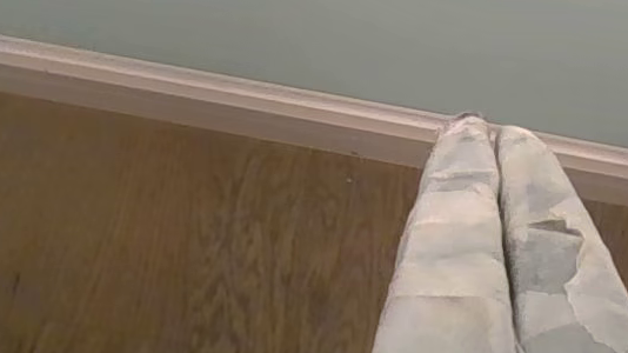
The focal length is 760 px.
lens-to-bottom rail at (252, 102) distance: 29.1 inches
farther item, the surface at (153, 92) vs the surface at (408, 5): the surface at (153, 92)
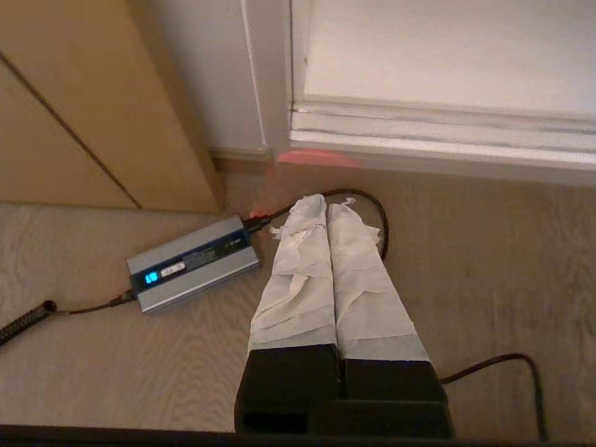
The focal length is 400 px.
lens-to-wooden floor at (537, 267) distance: 28.9 inches
